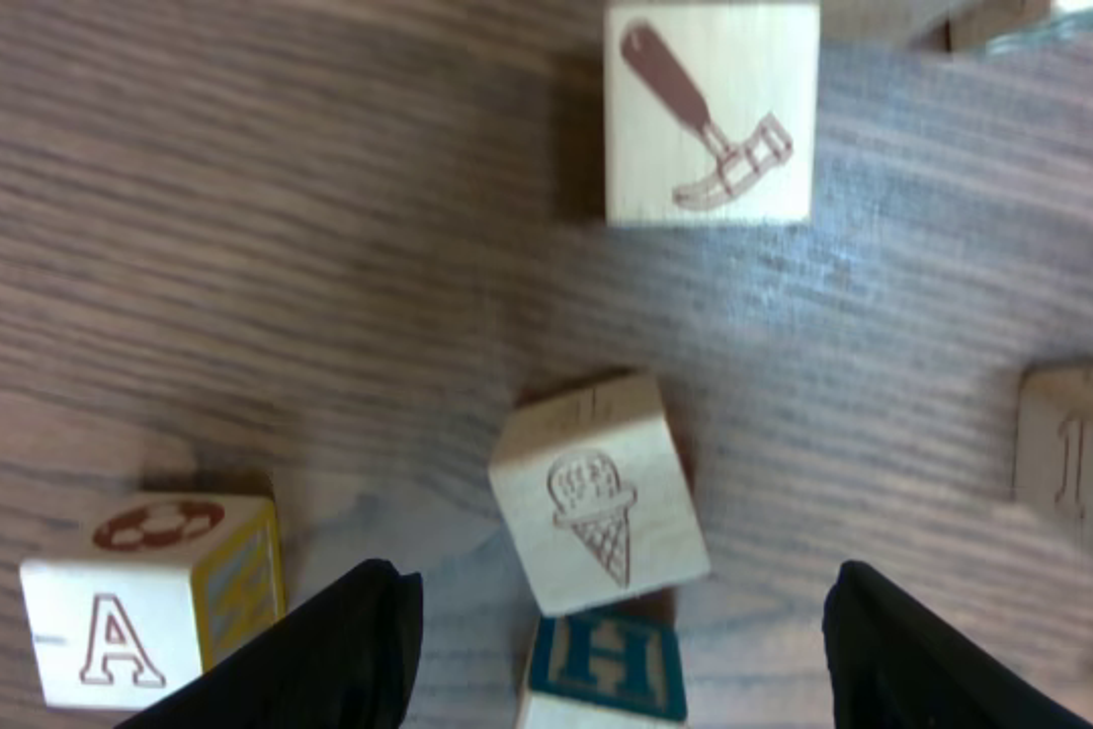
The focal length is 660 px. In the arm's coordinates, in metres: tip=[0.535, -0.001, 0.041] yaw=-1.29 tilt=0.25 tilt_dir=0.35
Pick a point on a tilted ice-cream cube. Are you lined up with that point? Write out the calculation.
Tilted ice-cream cube: at (594, 507)
Where the gripper would land: (595, 557)
Gap right in the image: about -0.001 m
Gap up in the image: about 0.009 m
Image right, in the arm's axes = (cos(yaw), sin(yaw)) = (cos(-1.29), sin(-1.29)) = (0.277, -0.961)
Image up, in the arm's axes = (-sin(yaw), cos(yaw)) = (0.961, 0.277)
Move = gap right * image right + gap up * image up = -0.001 * (0.277, -0.961) + 0.009 * (0.961, 0.277) = (0.008, 0.003) m
Target = tip + move = (0.535, -0.001) + (0.008, 0.003) = (0.543, 0.002) m
Distance to move = sqrt(0.008^2 + 0.003^2) = 0.009 m
Lined up (within 0.02 m)? 0.009 < 0.02, so yes
